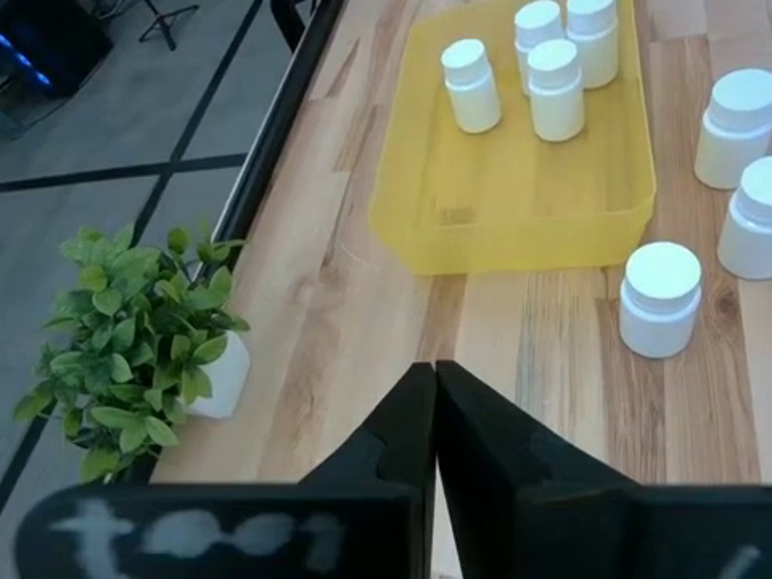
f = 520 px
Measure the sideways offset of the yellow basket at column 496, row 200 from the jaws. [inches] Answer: Right by 2.9 inches.
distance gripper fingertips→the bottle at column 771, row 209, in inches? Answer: 10.1 inches.
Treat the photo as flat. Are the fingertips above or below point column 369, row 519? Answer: Above.
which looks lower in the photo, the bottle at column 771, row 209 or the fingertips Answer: The fingertips.
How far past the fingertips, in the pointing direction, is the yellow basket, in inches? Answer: 12.9 inches.
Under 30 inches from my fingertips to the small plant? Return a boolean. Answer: True
